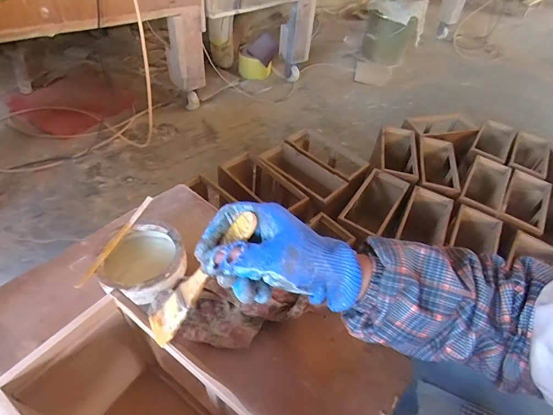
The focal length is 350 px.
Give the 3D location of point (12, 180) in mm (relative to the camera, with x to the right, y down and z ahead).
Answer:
(-921, -96, 1286)

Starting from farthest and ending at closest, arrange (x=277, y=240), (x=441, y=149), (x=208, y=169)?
(x=208, y=169), (x=441, y=149), (x=277, y=240)

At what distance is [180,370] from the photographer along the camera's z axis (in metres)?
0.516

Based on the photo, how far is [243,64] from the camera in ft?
5.939

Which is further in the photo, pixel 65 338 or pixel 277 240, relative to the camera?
pixel 65 338

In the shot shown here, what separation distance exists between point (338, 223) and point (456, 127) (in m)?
0.736

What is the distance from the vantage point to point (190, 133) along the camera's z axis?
1.551 m

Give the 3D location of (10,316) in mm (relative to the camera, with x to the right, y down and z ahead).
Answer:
(-399, 164, 553)

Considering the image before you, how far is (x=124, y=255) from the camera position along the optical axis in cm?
57.6

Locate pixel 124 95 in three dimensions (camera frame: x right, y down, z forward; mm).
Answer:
(-682, -506, 1631)

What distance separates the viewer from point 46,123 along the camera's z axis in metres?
1.499

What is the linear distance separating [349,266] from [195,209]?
475mm

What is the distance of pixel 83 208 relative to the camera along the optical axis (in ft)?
4.096

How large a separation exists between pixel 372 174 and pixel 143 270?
0.794 metres

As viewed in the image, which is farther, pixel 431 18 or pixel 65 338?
pixel 431 18

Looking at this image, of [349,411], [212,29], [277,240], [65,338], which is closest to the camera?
[277,240]

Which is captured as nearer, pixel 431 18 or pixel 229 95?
pixel 229 95

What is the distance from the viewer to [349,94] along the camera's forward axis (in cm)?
179.6

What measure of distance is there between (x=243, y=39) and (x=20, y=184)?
1434 millimetres

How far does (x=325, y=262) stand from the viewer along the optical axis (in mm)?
314

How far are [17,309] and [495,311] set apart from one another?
0.650 metres

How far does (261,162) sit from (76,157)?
742mm

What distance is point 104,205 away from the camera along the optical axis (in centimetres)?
125.3
